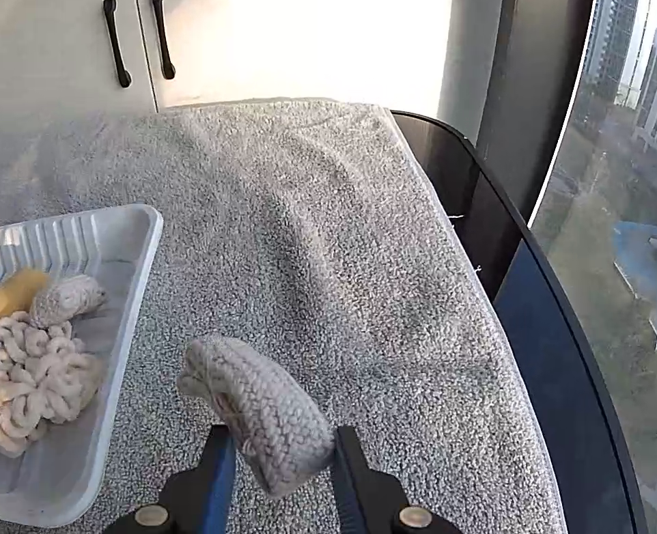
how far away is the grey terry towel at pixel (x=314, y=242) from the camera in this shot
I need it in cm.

The grey terry towel at pixel (x=314, y=242) sits about 26.2 centimeters away.

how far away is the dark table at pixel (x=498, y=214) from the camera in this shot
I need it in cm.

The dark table at pixel (x=498, y=214) sits about 32.1 centimeters away.

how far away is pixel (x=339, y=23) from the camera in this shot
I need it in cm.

Pixel (x=339, y=23) sits about 46.7 centimeters away.

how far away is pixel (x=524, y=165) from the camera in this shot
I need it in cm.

Pixel (x=524, y=165) sits about 54.3 centimeters away.

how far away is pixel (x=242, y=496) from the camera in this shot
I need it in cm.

Pixel (x=242, y=496) sits about 15.0 centimeters away.

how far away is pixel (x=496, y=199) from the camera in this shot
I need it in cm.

Pixel (x=496, y=199) sits about 33.7 centimeters away.

